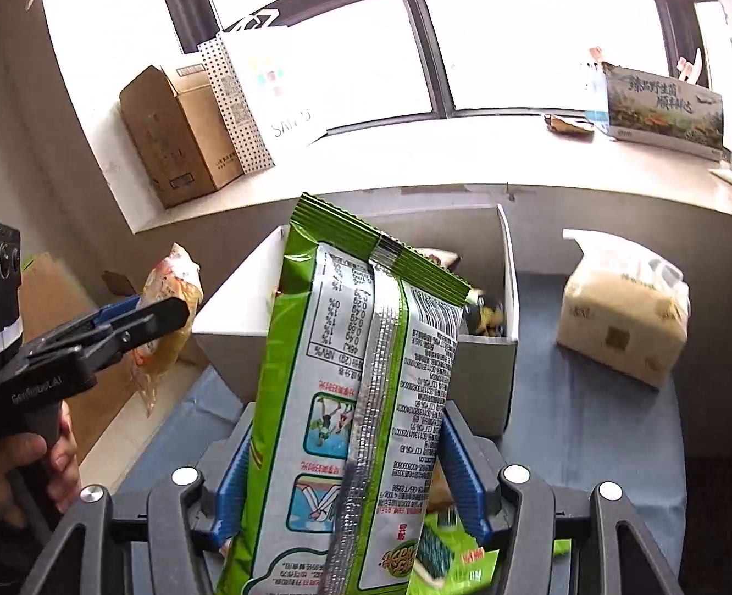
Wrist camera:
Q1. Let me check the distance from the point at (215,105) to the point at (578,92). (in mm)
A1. roughly 950 mm

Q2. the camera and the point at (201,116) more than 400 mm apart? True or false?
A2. true

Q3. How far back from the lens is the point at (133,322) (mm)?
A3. roughly 143 mm

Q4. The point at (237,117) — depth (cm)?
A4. roughly 72.7 cm

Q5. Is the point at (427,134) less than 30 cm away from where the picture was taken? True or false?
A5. false

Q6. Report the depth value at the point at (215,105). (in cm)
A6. roughly 70.9 cm

